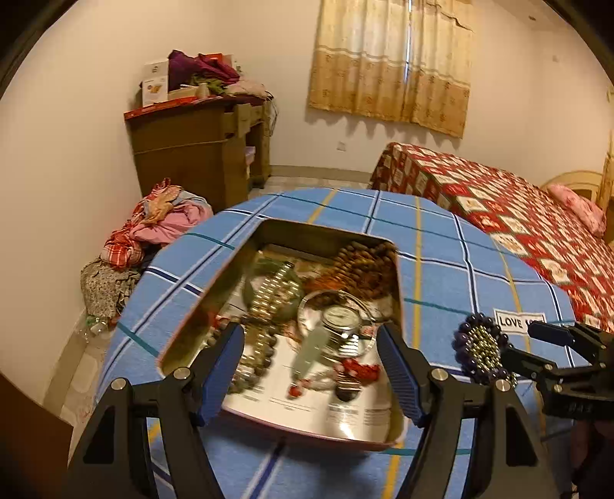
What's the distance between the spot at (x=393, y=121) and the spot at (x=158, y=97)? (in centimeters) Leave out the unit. 183.5
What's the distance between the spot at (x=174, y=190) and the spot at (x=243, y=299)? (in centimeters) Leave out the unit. 105.8
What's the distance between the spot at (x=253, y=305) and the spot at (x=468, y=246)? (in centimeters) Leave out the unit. 32.6
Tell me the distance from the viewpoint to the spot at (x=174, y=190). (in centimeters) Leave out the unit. 98.8
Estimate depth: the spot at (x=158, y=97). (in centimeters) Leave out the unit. 76.9
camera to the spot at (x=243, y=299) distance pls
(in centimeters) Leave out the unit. 21.5
